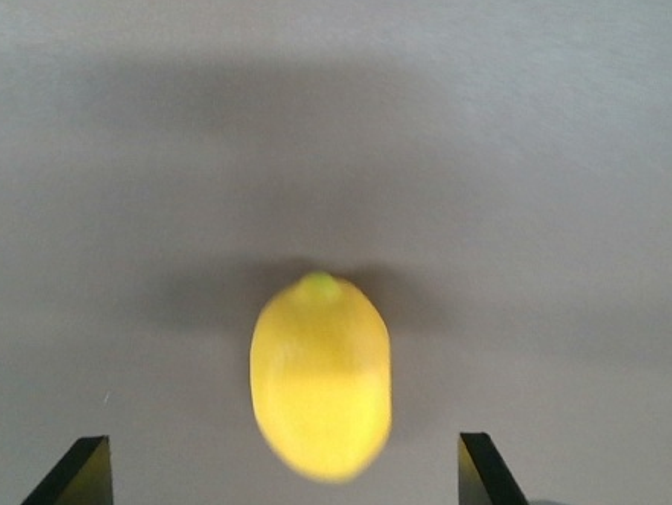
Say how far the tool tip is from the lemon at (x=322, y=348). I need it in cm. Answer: ~6.5 cm.
